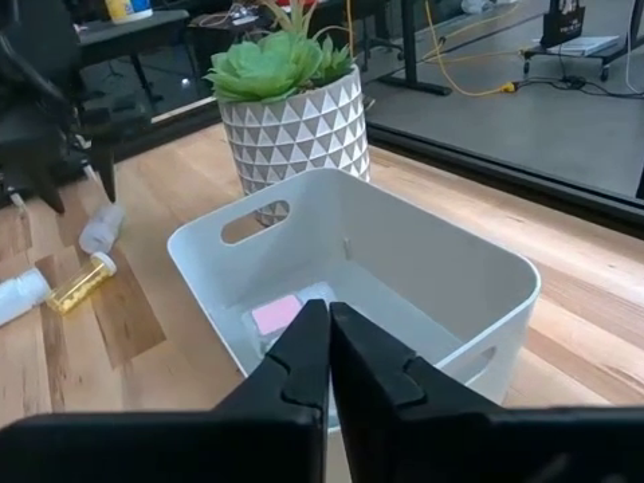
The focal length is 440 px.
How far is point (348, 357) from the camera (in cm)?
8.0
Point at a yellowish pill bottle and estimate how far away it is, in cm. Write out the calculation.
Pixel: (98, 269)
Edges: (52, 309), (109, 258)
Span in pixels = sqrt((109 - 52)^2 + (309 - 258)^2) = 76 px
Real span: about 6.6 cm
Depth = focal length * real span / span in pixels = 440 * 6.6 / 76 = 38.2 cm
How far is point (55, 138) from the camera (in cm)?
36.1
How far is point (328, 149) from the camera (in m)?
0.371
